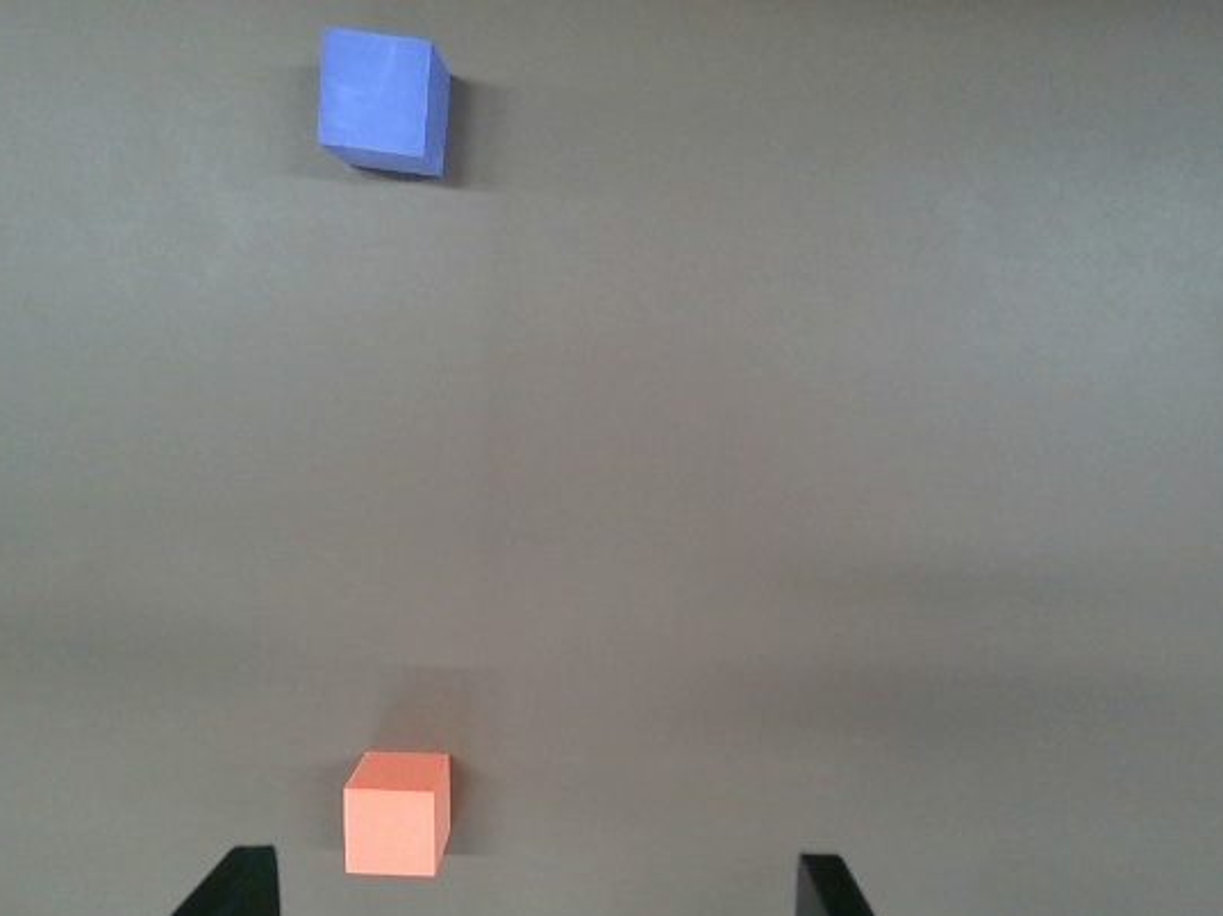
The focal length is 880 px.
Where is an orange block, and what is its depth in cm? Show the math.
Location: (398, 814)
Endpoints: (396, 751), (396, 876)
Span in pixels = 876 − 751 = 125 px
Real span ≈ 8.4 cm
Depth = focal length × real span / span in pixels = 880 × 8.4 / 125 = 59.1 cm
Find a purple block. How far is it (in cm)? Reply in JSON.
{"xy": [383, 98], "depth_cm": 48.2}
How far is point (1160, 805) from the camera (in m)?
0.647
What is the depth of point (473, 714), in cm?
62.8
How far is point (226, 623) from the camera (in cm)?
61.1
